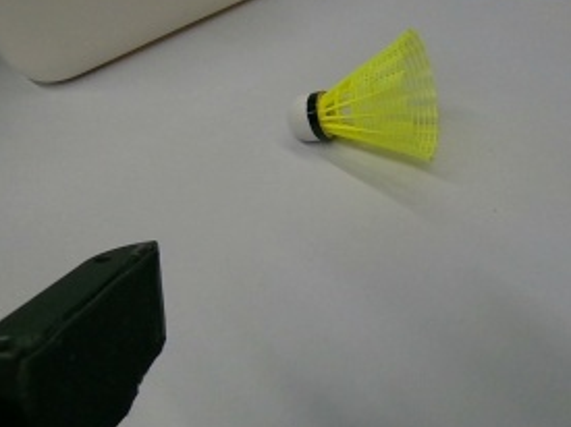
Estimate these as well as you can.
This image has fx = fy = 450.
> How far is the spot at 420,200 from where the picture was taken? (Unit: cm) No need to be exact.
21cm from the camera.
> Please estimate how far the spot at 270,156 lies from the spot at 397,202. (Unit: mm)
My estimate is 81mm.
